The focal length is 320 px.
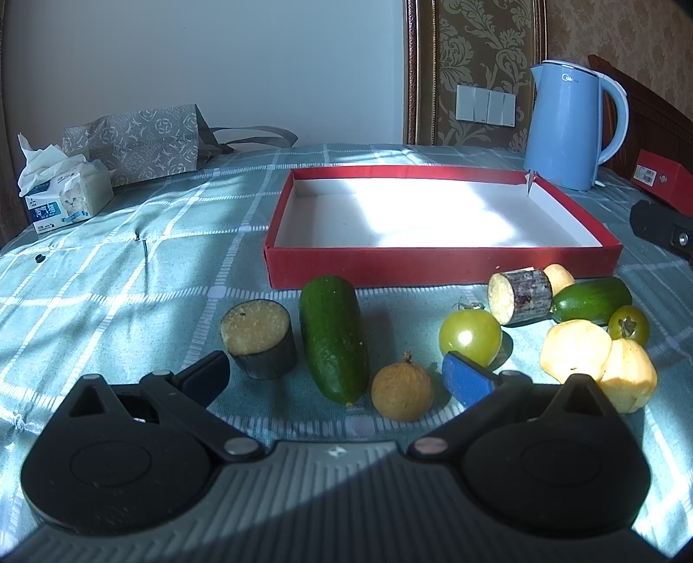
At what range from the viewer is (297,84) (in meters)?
0.659

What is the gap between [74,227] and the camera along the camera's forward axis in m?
0.352

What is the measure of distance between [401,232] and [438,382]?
0.536ft

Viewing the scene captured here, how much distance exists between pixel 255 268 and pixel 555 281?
229 mm

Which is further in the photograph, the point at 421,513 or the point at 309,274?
the point at 309,274

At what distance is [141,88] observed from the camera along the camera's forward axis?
0.624m

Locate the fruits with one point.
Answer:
[334, 338]

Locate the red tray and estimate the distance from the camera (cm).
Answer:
(442,264), 21.2 cm

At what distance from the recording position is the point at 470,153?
0.590 m

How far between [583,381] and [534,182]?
1.225 ft

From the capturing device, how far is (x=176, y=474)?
0.046 m

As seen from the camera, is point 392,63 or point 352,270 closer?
point 352,270

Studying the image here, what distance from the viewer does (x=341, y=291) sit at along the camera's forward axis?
173mm

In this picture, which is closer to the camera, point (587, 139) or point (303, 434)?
point (303, 434)

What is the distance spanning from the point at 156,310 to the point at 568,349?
0.265 m

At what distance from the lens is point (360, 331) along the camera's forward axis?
0.157 m

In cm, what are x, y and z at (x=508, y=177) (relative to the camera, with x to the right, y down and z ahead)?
(22.6, -12.8, 36.7)

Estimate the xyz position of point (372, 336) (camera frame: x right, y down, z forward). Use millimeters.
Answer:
(21, 36, 188)

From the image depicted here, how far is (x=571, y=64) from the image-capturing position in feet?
1.164
